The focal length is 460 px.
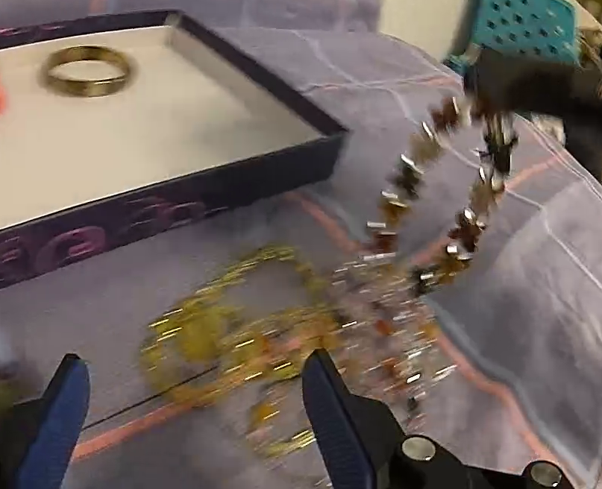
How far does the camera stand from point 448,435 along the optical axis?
16.7cm

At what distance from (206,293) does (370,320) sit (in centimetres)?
7.2

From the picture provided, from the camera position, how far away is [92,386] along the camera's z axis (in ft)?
0.444

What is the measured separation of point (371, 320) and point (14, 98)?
23.5cm

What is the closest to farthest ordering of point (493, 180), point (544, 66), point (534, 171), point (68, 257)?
point (544, 66) → point (493, 180) → point (68, 257) → point (534, 171)

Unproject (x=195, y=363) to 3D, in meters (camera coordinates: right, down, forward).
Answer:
(-0.036, 0.042, 0.155)

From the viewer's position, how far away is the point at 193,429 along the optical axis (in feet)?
0.453

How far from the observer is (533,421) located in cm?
18.5

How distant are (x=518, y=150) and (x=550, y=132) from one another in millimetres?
569

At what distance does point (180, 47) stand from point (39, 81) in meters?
0.117

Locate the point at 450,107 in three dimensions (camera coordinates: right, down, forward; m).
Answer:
(0.047, -0.041, 0.131)

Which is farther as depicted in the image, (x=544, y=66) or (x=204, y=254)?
(x=204, y=254)

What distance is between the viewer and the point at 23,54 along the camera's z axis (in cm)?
24.5

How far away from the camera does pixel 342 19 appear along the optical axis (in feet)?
1.827

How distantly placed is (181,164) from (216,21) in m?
0.269

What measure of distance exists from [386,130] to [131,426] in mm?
273

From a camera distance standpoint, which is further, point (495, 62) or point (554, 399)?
point (554, 399)

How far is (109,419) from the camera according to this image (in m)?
0.130

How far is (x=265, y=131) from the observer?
27.7cm

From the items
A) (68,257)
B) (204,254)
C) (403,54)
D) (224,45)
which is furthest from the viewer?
(403,54)

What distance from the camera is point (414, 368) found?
0.612ft

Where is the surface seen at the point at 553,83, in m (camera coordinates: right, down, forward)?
(0.076, -0.045, 0.113)
